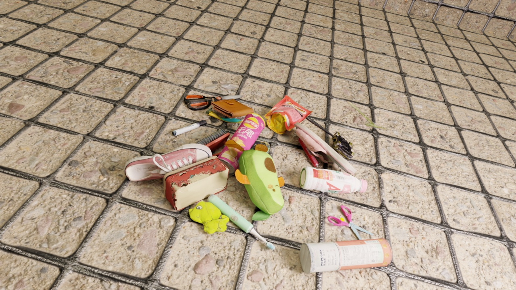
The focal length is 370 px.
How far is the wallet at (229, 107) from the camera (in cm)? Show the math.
Edges: (213, 108), (252, 108)
Physical span across the line of sight ≈ 13.8 cm
Span in the image = 252 - 213 = 39 px
Distance = focal length × physical span / span in the image = 370 × 13.8 / 39 = 130.9 cm
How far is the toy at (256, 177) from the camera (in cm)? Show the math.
Edges: (242, 150), (268, 218)
Physical span across the line of sight ≈ 19.9 cm
Span in the image = √((268 - 242)² + (218 - 150)²) = 73 px
Distance = focal length × physical span / span in the image = 370 × 19.9 / 73 = 100.9 cm
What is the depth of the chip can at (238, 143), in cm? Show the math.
Edges: (259, 115), (225, 165)
Physical span across the line of sight ≈ 18.4 cm
Span in the image = √((259 - 225)² + (165 - 115)²) = 60 px
Distance = focal length × physical span / span in the image = 370 × 18.4 / 60 = 113.5 cm
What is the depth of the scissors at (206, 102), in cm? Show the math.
Edges: (184, 96), (241, 96)
Physical span across the line of sight ≈ 21.3 cm
Span in the image = 241 - 184 = 57 px
Distance = focal length × physical span / span in the image = 370 × 21.3 / 57 = 138.3 cm
